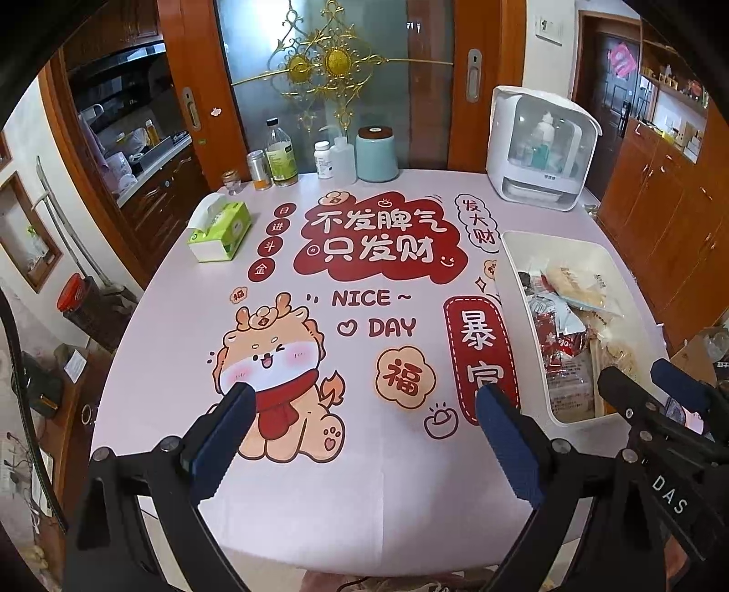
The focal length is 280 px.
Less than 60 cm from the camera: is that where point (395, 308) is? Yes.
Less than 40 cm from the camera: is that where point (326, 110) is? No.
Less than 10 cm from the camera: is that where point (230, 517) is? No.
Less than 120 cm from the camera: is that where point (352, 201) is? Yes.
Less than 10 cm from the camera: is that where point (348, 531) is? No.
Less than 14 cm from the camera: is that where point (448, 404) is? No.
